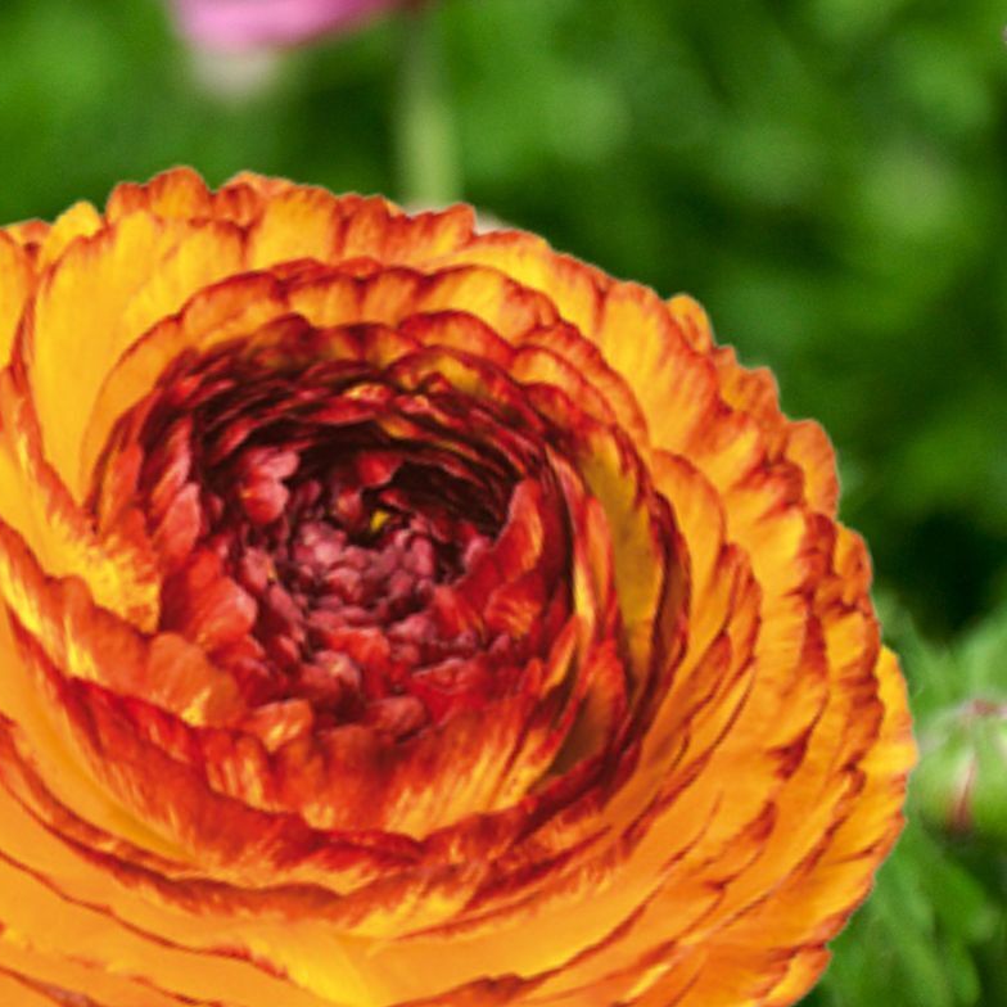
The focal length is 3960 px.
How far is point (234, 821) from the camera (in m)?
0.283
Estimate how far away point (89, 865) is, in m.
0.286
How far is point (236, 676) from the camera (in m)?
0.293
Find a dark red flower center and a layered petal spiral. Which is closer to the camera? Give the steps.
Dark red flower center: at (352, 524), depth ≈ 31.9 cm
Layered petal spiral: at (280, 745), depth ≈ 28.8 cm
Comparison: 28.8 < 31.9
Closer to the camera: layered petal spiral
